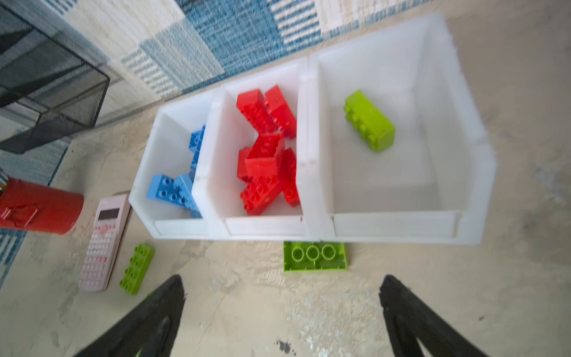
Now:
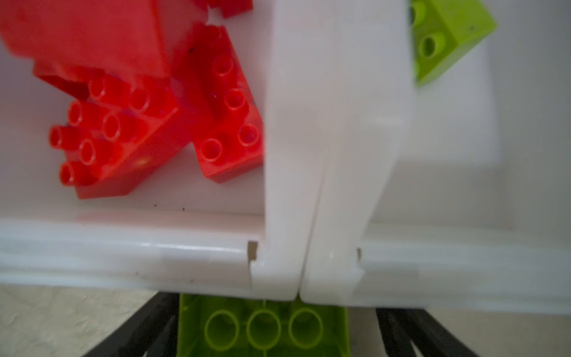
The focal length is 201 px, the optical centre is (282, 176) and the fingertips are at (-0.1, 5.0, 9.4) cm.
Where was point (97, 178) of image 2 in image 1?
[254, 206]
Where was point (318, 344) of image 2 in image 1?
[334, 258]
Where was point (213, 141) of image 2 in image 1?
[289, 190]
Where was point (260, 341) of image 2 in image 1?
[311, 257]
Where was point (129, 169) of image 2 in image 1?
[264, 202]
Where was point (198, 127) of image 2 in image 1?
[284, 186]
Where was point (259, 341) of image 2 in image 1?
[311, 257]
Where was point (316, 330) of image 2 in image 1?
[332, 252]
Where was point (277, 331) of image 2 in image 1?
[317, 253]
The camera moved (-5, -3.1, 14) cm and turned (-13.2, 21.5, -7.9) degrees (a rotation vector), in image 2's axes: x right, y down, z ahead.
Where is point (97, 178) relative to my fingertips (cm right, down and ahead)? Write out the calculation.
In image 1: (254, 206)
Lens distortion: small
With the camera's turn undone = (254, 206) rotated by (13.2, -21.5, 7.9) degrees = (168, 149)
Parallax in x = 168 - 97 = 71 px
Pixels from centre = 168 - 282 = -114 px
Depth = (focal length · move right - pixels from centre · move ahead) / parallax = (201 · (-5) - (-114) · 14) / 71 = (-1005 - (-1596)) / 71 = 591 / 71 = 8.3 cm
Right of the camera = (x - centre x) · depth / focal length = (97 - 282) · 8.3 / 201 = -7.6 cm
Down from the camera = (y - centre y) · depth / focal length = (178 - 176) · 8.3 / 201 = 0.1 cm
Offset = (right, down, depth) - fingertips = (-7.6, 0.1, 8.3) - (-0.1, 5.0, 9.4) = (-7.5, -4.9, -1.1) cm
Between the fingers? no
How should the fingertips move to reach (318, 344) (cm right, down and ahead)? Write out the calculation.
In image 1: (334, 258)
Lens distortion: small
With the camera's turn undone = (334, 258) rotated by (13.2, -21.5, 7.9) degrees = (249, 207)
Parallax in y = 207 - 344 = -137 px
Pixels from centre = 207 - 176 = 31 px
Depth = (focal length · move down - pixels from centre · move ahead) / parallax = (201 · (-3.1) - 31 · 14) / (-137) = (-623.1 - 434) / (-137) = -1057.1 / (-137) = 7.7 cm
Right of the camera ≈ 1.4 cm
Down from the camera ≈ 6.1 cm
Offset = (right, down, depth) - fingertips = (1.4, 6.1, 7.7) - (-0.1, 5.0, 9.4) = (1.5, 1.1, -1.7) cm
Between the fingers? yes
